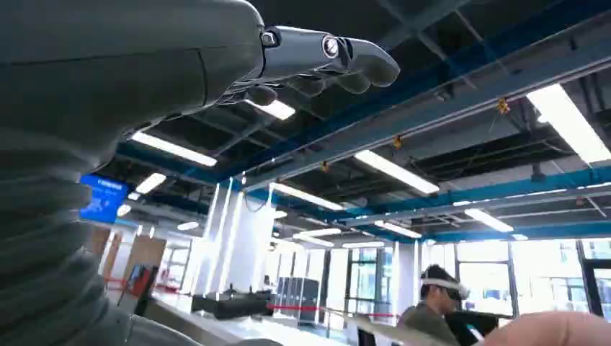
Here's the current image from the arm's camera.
Point <256, 305> lies at roughly 76.5 cm from the camera.
